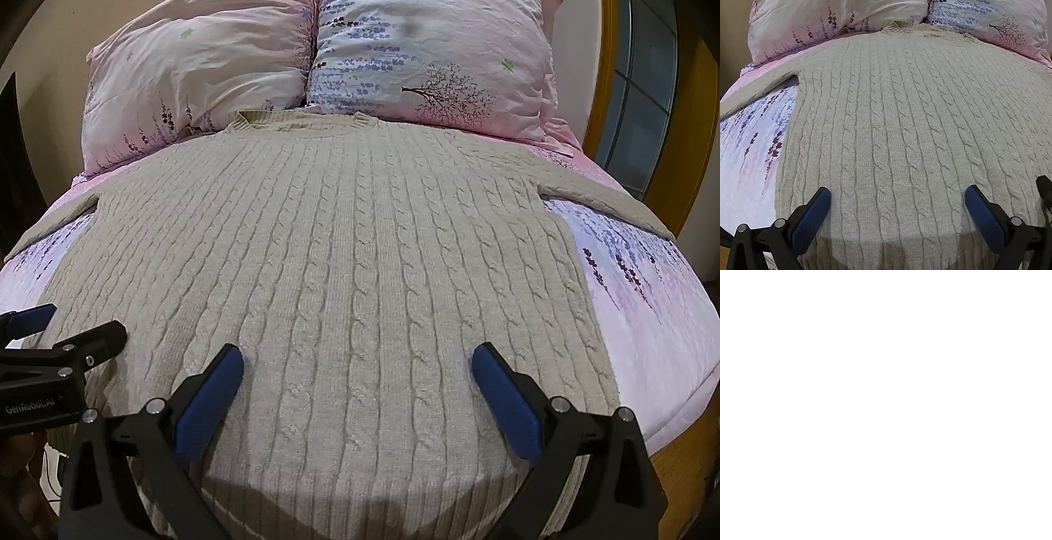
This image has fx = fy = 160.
line length the surface at column 823, row 97 to the sweater at column 898, row 135: 0.103 meters
line length the surface at column 1014, row 179 to the surface at column 815, row 252: 0.166 meters
line length the surface at column 786, row 67 to the surface at column 765, row 163: 0.228 meters
line length the surface at column 904, row 179 to the surface at column 948, row 122: 0.070 meters
depth reading for the surface at column 1014, row 179: 0.100 meters
the sweater at column 898, row 135 distance to camera: 0.137 meters
sensor-to-surface at column 823, row 97 distance: 0.177 meters
